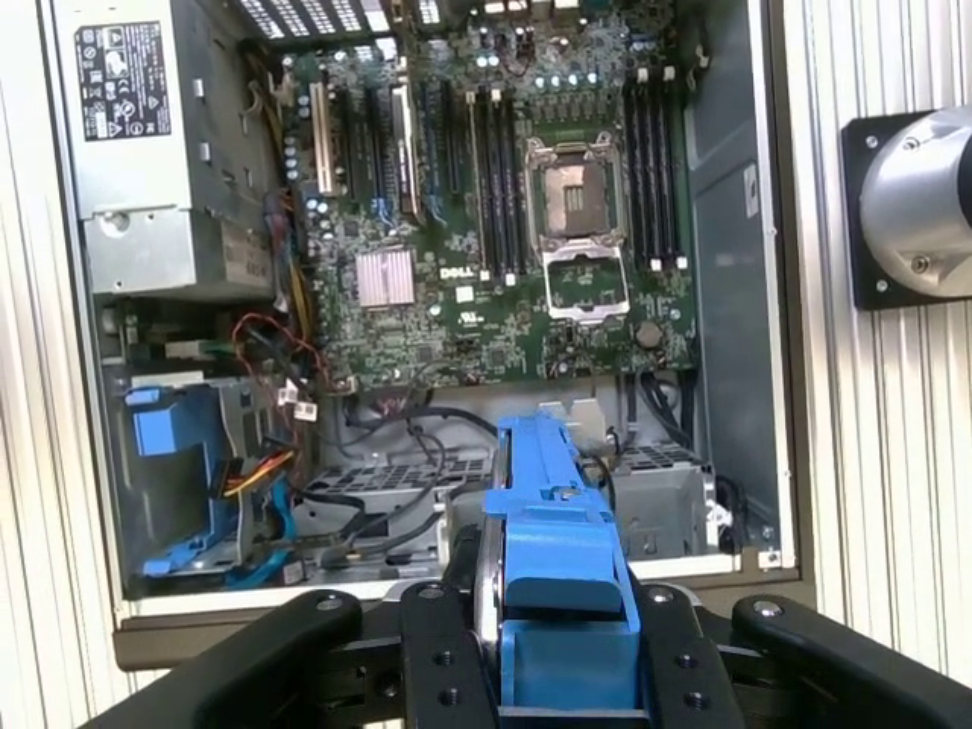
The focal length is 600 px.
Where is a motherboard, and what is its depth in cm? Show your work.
Position in the image: (488, 167)
Edges: (296, 211), (685, 180)
Apparent span = √((685 − 296)² + (211 − 180)²) = 390 px
Physical span ≈ 31.5 cm
Distance from the camera = focal length × physical span / apparent span = 600 × 31.5 / 390 = 48.5 cm
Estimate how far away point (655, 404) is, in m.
0.52
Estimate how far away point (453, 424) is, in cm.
50.8
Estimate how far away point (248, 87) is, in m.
0.44
